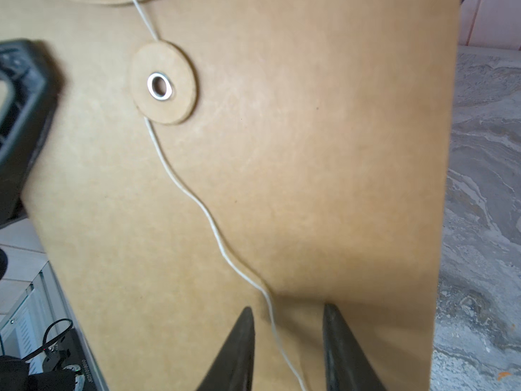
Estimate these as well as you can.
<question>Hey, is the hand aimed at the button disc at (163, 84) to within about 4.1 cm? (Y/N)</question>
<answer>N</answer>
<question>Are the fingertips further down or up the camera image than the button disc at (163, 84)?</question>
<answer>down</answer>
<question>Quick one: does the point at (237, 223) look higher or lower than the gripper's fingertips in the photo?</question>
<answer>higher</answer>
